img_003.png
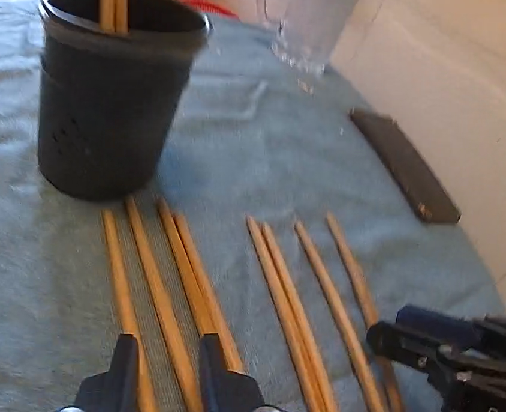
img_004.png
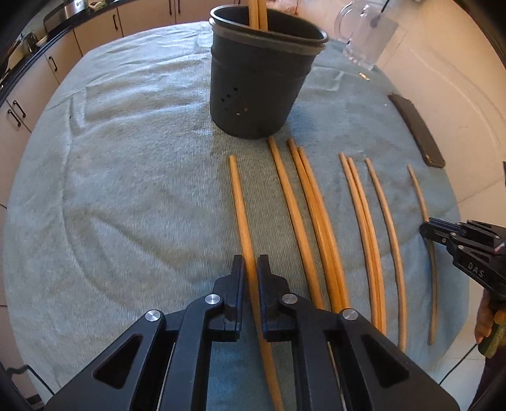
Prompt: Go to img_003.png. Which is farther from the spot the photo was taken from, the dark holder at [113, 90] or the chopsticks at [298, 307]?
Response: chopsticks

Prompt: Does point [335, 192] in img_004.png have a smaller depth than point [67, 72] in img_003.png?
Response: no

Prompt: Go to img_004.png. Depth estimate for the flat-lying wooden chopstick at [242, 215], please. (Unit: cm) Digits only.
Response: 14.0

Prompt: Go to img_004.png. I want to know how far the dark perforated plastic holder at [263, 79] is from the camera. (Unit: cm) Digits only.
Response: 10.4

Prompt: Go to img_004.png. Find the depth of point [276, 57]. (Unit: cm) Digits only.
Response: 8.7

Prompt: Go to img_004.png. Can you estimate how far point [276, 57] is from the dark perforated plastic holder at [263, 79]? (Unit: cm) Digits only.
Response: 2.0

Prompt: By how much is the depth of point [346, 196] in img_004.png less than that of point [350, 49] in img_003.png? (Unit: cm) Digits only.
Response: 48.6

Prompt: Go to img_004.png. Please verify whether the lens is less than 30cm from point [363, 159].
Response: yes

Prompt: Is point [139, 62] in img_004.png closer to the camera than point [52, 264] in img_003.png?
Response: no

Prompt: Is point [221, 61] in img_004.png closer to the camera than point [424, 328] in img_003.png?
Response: yes

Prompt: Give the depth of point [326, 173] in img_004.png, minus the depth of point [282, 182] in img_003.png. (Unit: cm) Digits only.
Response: -10.5

